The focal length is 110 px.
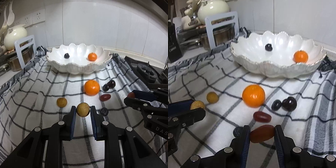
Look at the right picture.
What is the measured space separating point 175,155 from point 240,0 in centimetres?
63.3

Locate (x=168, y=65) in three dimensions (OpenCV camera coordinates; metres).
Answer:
(-0.452, -0.112, 0.489)

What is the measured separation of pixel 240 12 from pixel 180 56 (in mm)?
389

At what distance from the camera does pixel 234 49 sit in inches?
12.96

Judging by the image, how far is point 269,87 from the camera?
264mm

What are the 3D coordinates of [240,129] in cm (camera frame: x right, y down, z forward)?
(-2.0, 7.2, 17.2)

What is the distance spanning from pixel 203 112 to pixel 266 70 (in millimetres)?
152

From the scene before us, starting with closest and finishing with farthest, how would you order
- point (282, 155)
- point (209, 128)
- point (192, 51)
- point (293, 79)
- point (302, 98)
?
point (282, 155), point (209, 128), point (302, 98), point (293, 79), point (192, 51)

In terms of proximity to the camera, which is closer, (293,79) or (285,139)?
(285,139)

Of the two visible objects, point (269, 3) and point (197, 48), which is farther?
point (197, 48)

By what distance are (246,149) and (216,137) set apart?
11.4 centimetres

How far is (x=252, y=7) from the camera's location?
454 millimetres

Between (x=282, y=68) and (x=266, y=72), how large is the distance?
0.04 meters

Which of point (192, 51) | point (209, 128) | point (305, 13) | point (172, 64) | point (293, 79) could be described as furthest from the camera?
point (192, 51)

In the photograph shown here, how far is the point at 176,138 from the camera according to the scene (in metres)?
0.09

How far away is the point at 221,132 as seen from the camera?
18.1 cm

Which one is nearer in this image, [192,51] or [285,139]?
[285,139]

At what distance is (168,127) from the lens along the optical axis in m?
0.09

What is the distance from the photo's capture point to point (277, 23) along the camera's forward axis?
0.44 metres

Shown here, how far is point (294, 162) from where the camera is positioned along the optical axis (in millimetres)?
61

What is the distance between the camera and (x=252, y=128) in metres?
0.18

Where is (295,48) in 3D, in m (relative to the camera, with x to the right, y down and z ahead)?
(0.158, -0.135, 0.394)

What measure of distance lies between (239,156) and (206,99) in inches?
8.21
